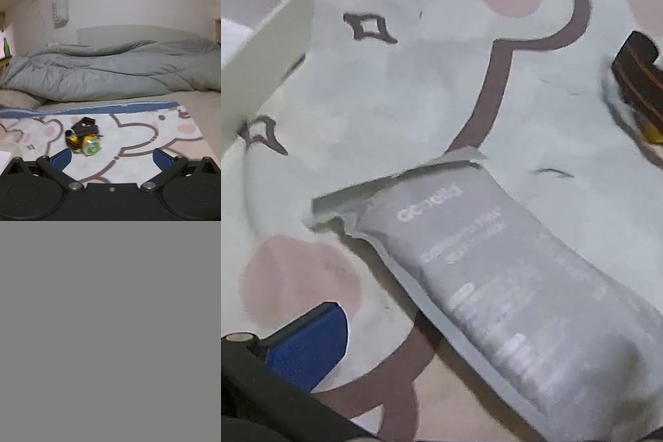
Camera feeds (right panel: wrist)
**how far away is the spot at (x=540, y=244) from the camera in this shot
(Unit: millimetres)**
183

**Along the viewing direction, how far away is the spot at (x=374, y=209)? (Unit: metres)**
0.183

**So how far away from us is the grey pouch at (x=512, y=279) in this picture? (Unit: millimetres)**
170

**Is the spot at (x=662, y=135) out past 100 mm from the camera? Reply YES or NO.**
YES.

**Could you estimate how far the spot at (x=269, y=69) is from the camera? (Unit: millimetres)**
214

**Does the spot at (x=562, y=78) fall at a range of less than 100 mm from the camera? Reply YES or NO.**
NO.

